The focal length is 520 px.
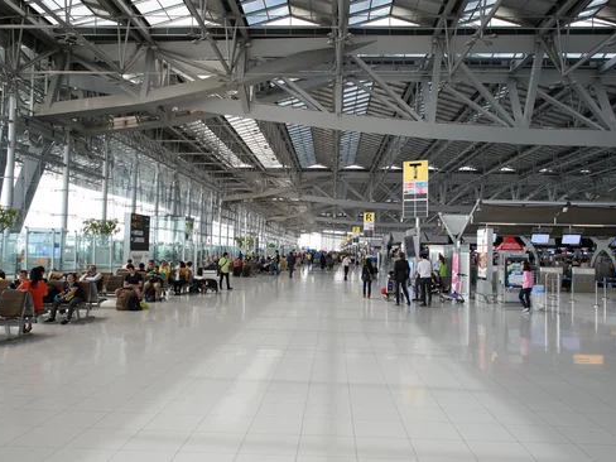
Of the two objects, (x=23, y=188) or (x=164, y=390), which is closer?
(x=164, y=390)

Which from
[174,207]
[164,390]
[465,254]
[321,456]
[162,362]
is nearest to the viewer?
[321,456]

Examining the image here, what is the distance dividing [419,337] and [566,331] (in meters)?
3.70

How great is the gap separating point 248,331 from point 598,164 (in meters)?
29.3

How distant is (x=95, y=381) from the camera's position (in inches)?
255

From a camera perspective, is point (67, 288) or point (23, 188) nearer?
point (67, 288)

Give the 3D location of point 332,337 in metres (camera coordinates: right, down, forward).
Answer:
(0.49, 2.10, 10.18)

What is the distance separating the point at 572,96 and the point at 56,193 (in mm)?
20880

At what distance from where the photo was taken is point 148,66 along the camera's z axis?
50.3 ft

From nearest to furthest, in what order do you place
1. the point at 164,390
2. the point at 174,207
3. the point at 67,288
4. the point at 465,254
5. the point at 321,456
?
1. the point at 321,456
2. the point at 164,390
3. the point at 67,288
4. the point at 465,254
5. the point at 174,207

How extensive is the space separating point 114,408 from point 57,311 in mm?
7804

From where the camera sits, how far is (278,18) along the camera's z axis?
45.8 feet

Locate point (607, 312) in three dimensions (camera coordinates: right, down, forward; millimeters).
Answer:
(9150, 2485, 15578)

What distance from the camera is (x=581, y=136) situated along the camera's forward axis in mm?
15123

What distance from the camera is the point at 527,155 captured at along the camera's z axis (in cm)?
3030

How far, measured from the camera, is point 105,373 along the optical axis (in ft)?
22.8

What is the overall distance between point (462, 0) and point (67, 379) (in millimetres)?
11755

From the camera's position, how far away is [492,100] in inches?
548

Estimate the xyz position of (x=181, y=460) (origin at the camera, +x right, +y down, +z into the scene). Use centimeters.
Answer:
(-99, 180, 409)

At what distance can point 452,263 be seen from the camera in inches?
793

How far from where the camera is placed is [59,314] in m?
12.6

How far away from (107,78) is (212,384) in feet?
51.3

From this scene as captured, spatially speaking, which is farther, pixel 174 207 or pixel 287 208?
pixel 287 208
